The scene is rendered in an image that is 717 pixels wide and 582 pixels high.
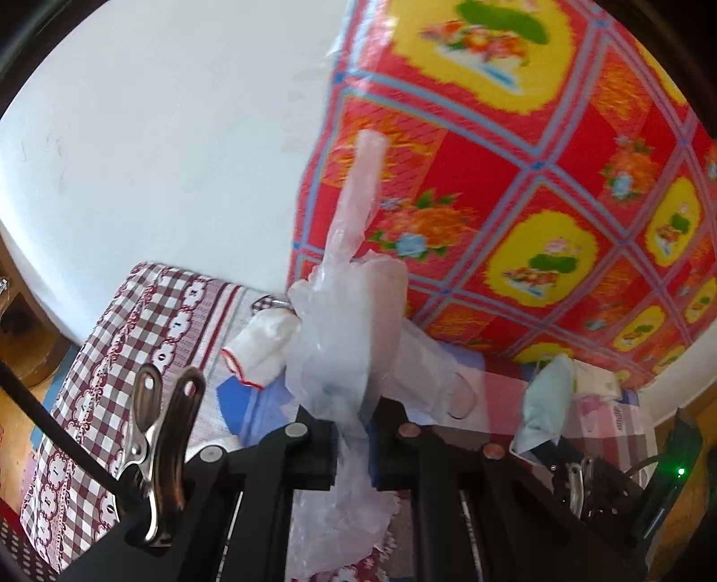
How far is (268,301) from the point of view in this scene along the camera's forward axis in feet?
0.885

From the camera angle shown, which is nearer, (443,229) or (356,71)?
(356,71)

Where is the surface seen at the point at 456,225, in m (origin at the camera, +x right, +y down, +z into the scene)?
(0.087, -0.065, 0.205)

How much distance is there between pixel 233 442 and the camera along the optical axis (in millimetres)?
178

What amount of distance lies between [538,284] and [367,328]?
0.239 metres

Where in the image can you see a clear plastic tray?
(429,372)

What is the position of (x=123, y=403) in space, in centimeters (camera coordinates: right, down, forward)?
(-19.2, 8.4, 16.3)

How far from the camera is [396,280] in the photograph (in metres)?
0.106

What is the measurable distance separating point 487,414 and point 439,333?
0.371 ft

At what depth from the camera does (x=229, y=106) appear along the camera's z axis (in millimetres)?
152

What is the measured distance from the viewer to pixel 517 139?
14.1cm

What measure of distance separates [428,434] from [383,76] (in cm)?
19.1

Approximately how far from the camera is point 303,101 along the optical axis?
0.494 ft

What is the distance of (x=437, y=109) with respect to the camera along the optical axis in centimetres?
13.9

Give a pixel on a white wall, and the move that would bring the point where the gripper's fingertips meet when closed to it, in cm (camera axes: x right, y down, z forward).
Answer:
(157, 157), offset (-18.0, -17.3, 5.2)

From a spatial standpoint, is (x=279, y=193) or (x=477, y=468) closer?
(x=477, y=468)

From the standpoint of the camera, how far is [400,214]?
20.6cm

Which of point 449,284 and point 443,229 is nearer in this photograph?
point 443,229

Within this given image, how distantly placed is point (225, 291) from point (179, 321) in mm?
58

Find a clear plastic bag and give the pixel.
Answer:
(345, 340)
